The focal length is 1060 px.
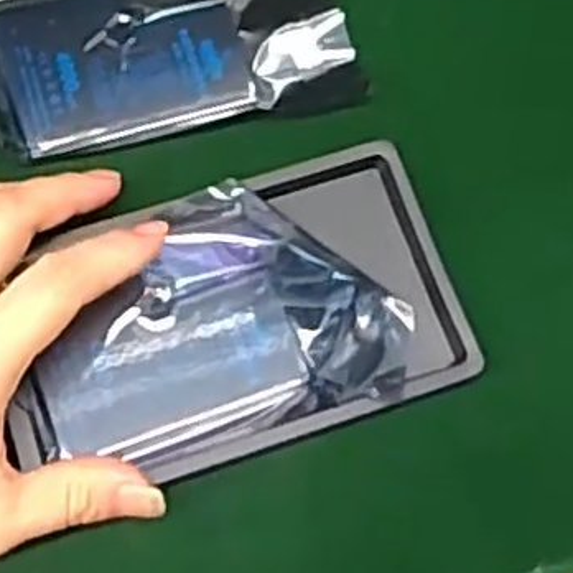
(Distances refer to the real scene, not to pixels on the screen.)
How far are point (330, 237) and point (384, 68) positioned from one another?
76 mm

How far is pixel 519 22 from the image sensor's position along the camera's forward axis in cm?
43.1

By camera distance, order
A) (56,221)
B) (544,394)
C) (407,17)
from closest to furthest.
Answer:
(56,221)
(544,394)
(407,17)

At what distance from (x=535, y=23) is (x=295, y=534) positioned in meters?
0.224

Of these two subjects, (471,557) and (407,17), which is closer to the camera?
(471,557)

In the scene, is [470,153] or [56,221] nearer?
[56,221]

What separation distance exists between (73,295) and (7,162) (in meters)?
0.085

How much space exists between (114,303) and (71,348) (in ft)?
0.071

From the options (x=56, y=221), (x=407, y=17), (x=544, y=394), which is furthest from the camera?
(x=407, y=17)

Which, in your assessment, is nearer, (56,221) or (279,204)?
(56,221)

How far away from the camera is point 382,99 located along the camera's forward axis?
0.408m

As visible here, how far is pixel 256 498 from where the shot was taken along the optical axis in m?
0.370

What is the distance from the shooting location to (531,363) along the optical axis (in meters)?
0.385

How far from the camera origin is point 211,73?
399 mm

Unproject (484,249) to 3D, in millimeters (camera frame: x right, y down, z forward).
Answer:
(73, -14, 395)

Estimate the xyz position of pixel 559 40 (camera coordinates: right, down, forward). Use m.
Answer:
(0.110, -0.100, 0.430)

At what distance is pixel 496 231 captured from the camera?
397 mm

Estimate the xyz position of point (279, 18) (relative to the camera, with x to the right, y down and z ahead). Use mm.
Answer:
(-3, -104, 408)

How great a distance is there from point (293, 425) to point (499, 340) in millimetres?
81

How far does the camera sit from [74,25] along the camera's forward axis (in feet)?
1.296

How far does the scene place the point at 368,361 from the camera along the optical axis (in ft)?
1.225

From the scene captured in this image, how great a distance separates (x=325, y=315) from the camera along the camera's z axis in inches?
14.84

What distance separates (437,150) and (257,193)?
0.243 feet
